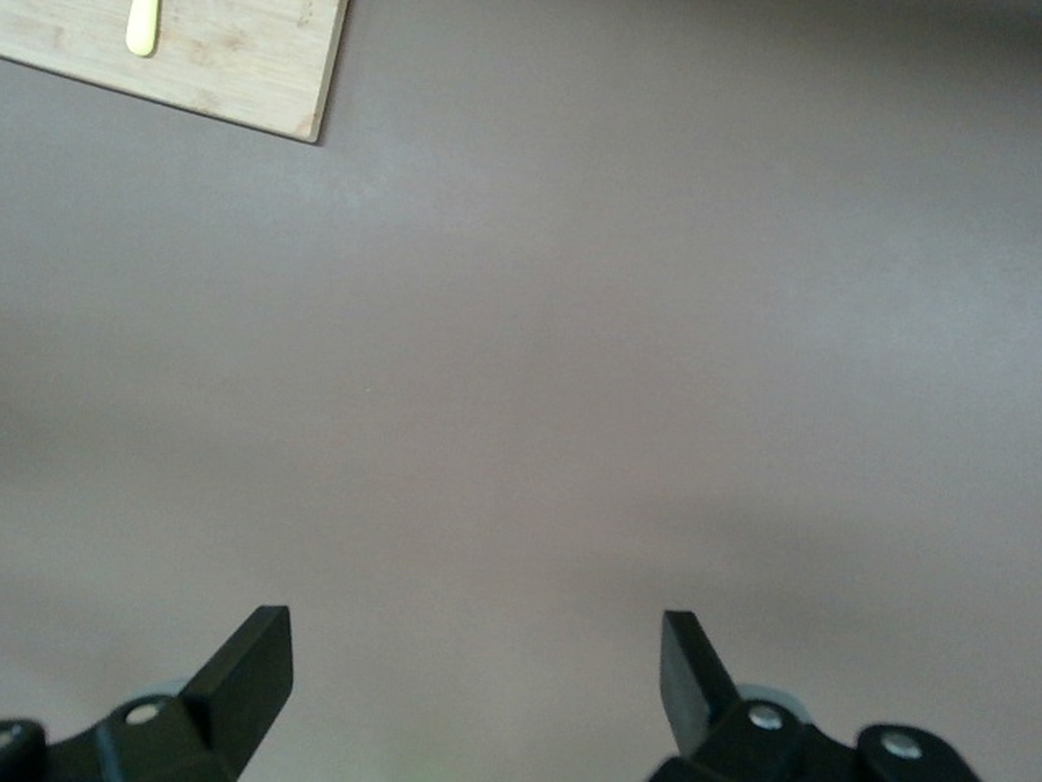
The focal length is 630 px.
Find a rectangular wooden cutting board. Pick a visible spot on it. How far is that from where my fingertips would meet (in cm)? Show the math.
Where the fingertips would meet: at (483, 623), depth ≈ 16.4 cm
Rectangular wooden cutting board: at (240, 61), depth ≈ 54.6 cm
Forward = object depth - fingertip depth = 54.6 - 16.4 = 38.2 cm
Right of the fingertips ≈ -23.9 cm
Down from the fingertips ≈ -35.1 cm
Distance = √(forward² + right² + down²) = √(38.2² + (-23.9)² + (-35.1)²) = 57.1 cm
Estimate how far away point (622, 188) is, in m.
0.553
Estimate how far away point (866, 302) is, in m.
0.556
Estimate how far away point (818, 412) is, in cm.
57.2
